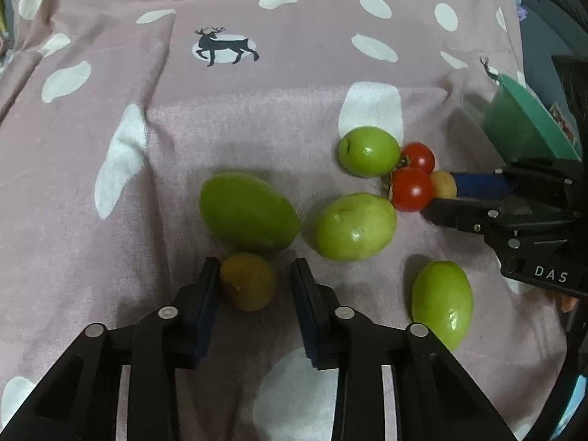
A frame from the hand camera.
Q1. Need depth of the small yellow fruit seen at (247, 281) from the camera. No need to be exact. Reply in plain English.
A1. Seen from the camera, the small yellow fruit seen at (247, 281) lies at a depth of 10 centimetres.

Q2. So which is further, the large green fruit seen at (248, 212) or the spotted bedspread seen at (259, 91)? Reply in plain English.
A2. Seen from the camera, of the large green fruit seen at (248, 212) and the spotted bedspread seen at (259, 91) the further one is the spotted bedspread.

